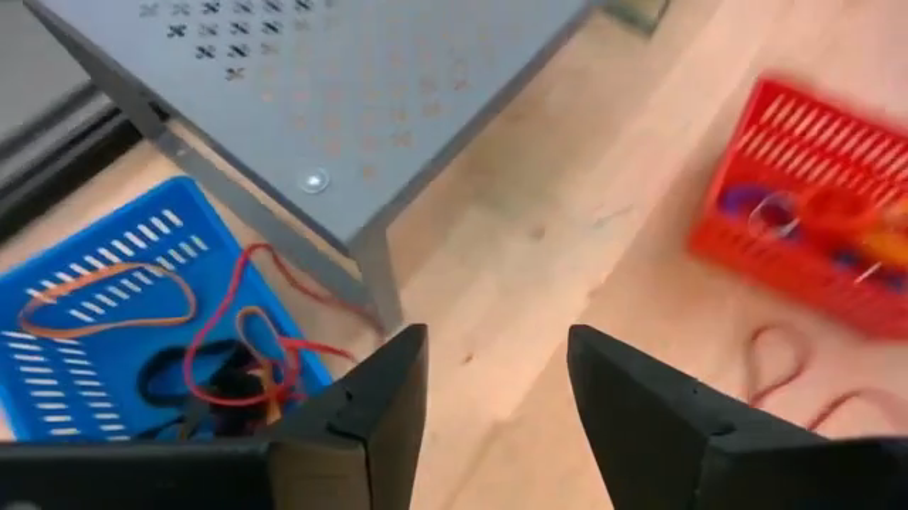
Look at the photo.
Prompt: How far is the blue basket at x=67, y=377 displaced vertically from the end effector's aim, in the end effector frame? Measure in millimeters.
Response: down by 77

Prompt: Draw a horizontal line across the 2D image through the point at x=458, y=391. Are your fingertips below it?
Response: Nope.

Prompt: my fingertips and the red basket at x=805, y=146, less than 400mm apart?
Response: Yep.

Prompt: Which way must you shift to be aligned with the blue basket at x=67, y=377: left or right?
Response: left

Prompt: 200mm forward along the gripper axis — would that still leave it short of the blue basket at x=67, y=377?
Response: Nope.

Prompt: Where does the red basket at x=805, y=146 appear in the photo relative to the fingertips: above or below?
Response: Above.

